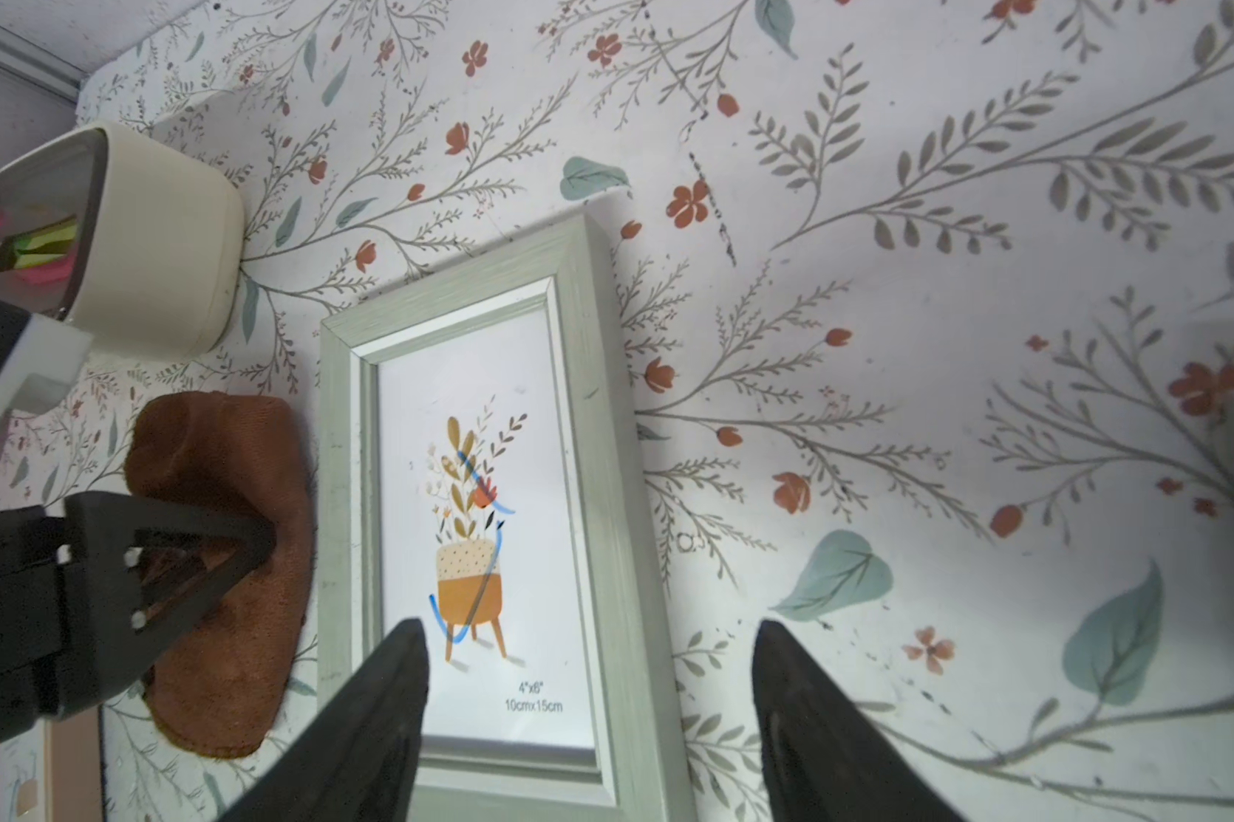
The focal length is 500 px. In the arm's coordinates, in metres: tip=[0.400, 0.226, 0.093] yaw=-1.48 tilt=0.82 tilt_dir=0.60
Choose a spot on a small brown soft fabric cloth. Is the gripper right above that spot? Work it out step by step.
Small brown soft fabric cloth: at (213, 454)
Where the gripper would land: (701, 588)
Gap right in the picture ≈ -0.224 m
Gap up in the picture ≈ 0.043 m
Picture right, in the arm's axes = (cos(yaw), sin(yaw)) = (cos(-1.48), sin(-1.48)) = (0.091, -0.996)
Picture up, in the arm's axes = (-sin(yaw), cos(yaw)) = (0.996, 0.091)
Move = gap right * picture right + gap up * picture up = -0.224 * (0.091, -0.996) + 0.043 * (0.996, 0.091) = (0.022, 0.227) m
Target = tip + move = (0.400, 0.226) + (0.022, 0.227) = (0.422, 0.453) m
Distance to move = sqrt(0.022^2 + 0.227^2) = 0.228 m
Lined up (within 0.02 m)? 0.228 >= 0.02, so no
